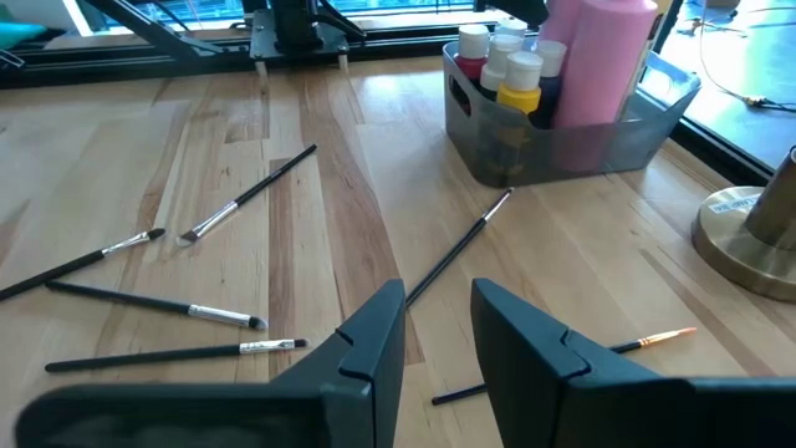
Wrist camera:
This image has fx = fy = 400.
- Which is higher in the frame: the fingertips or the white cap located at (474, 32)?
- the white cap located at (474, 32)
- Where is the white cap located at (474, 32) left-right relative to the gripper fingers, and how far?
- 4.7 cm to the right
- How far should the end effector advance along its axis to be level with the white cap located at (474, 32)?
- 28.2 cm
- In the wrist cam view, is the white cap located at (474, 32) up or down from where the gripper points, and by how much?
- 8.8 cm up
